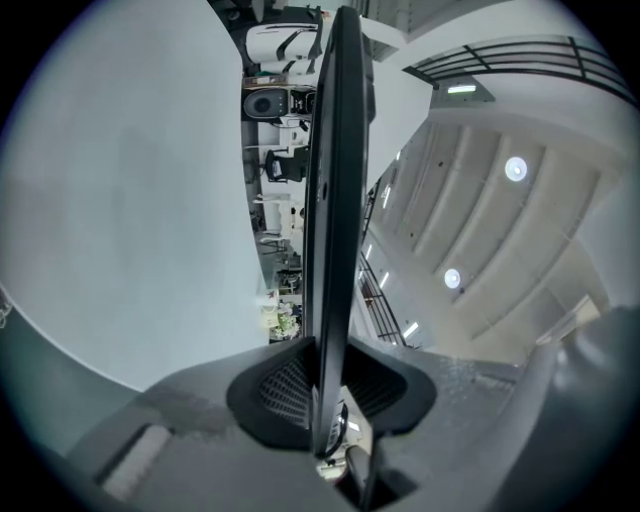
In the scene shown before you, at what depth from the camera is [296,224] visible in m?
3.585

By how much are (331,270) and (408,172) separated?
8049 mm

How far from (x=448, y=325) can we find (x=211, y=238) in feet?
20.243

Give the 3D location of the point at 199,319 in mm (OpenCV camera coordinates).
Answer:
(-245, 127, 247)

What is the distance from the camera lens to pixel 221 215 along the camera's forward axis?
355 millimetres

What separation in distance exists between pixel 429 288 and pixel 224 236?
6.506 meters

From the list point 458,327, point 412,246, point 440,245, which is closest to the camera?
point 458,327

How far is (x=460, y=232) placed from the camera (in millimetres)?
3932

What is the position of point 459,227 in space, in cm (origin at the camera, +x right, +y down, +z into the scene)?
(478.6, -100.5, 405.5)

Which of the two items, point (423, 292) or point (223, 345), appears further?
point (423, 292)

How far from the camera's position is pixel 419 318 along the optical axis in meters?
4.784

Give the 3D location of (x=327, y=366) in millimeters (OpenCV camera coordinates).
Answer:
(5, 71, 85)

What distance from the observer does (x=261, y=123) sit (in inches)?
88.63

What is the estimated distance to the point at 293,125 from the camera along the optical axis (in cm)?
225.7

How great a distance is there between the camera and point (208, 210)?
293 mm

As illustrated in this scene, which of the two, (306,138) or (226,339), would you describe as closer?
(226,339)

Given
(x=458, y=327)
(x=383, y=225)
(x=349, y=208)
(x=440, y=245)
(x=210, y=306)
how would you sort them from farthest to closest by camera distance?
(x=383, y=225) > (x=440, y=245) > (x=458, y=327) > (x=210, y=306) > (x=349, y=208)

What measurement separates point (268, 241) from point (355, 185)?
382.8 cm

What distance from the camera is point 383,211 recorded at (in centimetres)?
790.4

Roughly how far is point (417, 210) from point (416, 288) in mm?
3315

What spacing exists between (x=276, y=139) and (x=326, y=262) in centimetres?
342.8

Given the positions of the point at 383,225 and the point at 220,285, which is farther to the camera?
the point at 383,225

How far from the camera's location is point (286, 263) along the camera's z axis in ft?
21.232
